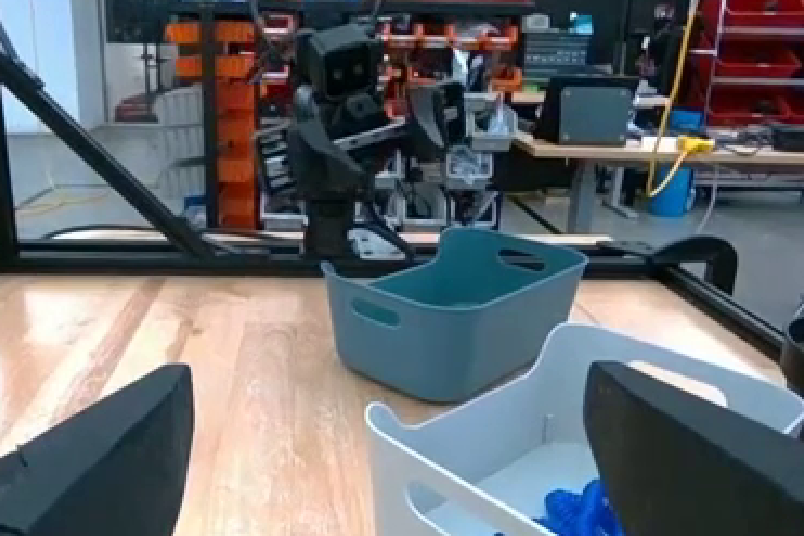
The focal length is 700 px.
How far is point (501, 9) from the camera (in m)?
2.12
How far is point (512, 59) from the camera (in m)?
2.24
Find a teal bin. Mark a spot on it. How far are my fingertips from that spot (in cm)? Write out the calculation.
Where the fingertips would meet: pixel (384, 388), depth ≈ 10.9 cm
Teal bin: pixel (441, 328), depth ≈ 46.6 cm
Ahead = object depth - fingertip depth = 46.6 - 10.9 = 35.7 cm
Right of the fingertips ≈ 7.3 cm
Down from the fingertips ≈ 2.1 cm
Total distance = √(ahead² + right² + down²) = √(35.7² + 7.3² + 2.1²) = 36.5 cm
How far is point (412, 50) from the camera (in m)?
2.20
